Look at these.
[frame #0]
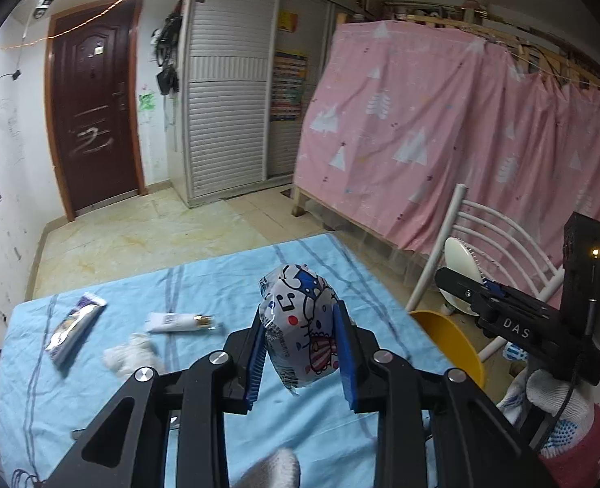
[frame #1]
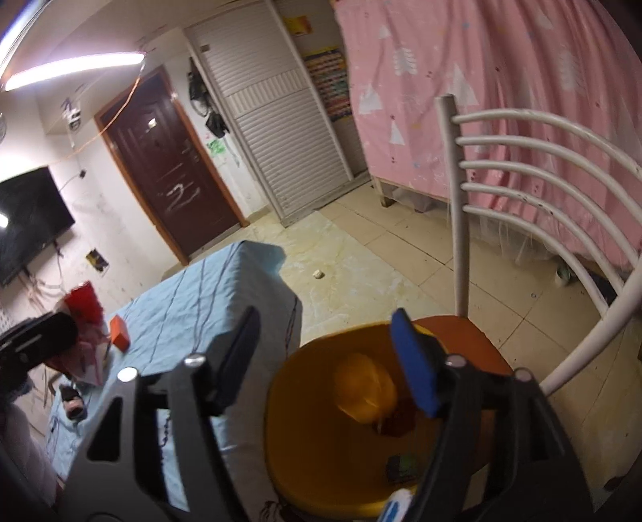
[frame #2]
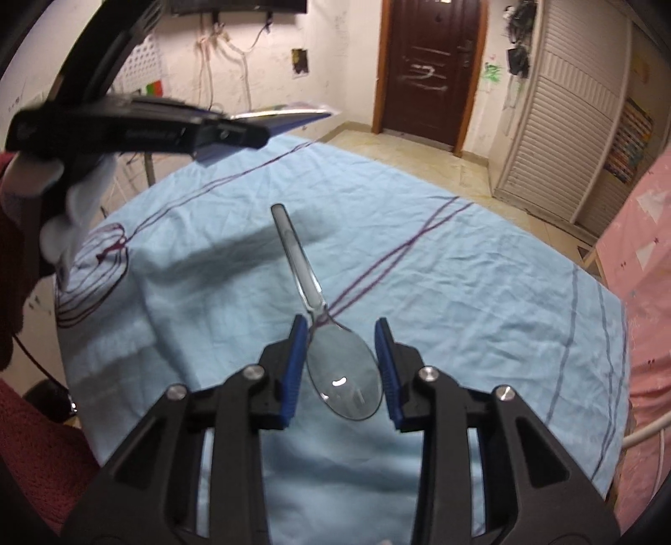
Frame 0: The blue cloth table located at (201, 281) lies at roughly 12.0 in from the camera.
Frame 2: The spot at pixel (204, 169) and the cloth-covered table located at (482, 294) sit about 13.4 in from each other.
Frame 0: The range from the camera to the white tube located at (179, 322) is 9.3 in.
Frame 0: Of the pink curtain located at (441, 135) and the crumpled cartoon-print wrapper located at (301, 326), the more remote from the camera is the pink curtain.
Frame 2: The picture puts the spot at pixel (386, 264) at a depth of 7.5 in.
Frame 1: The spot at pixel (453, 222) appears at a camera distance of 14.7 in.
